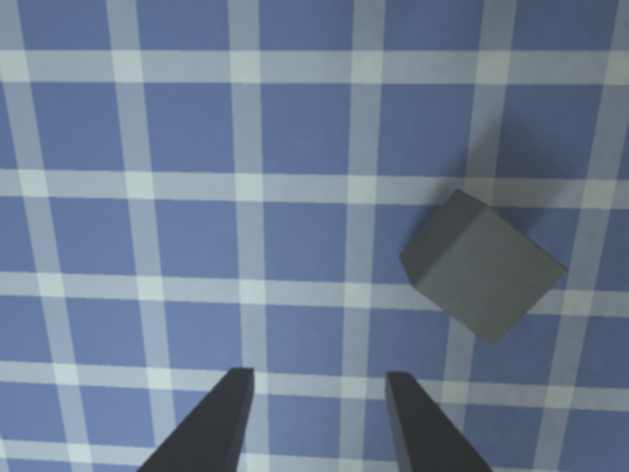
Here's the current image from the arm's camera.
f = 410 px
How far off is the cube at 478,267 from whoever took this picture? 15.4 centimeters.
How far off is the spot at 613,301 from whoever took this picture? 19.8 centimeters.
How far off is the spot at 144,391 from whoever took this picture? 22.8 centimeters.
